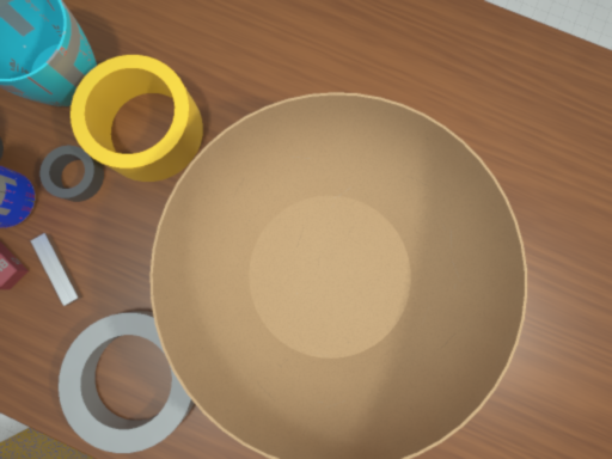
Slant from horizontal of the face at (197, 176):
86°
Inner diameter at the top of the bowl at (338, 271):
24.2cm
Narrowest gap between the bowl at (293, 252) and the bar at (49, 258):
12.0cm
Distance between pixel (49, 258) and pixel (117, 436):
16.5cm
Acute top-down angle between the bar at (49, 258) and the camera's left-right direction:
59°
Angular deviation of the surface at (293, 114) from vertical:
5°
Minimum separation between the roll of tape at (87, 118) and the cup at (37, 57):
0.9cm
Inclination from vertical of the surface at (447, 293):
37°
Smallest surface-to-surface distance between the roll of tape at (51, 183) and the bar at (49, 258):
3.5cm
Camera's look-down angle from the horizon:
83°
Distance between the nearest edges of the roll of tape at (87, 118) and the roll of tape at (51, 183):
0.6cm
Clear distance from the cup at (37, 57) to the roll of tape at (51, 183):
4.0cm
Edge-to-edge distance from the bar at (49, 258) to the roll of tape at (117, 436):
3.0cm
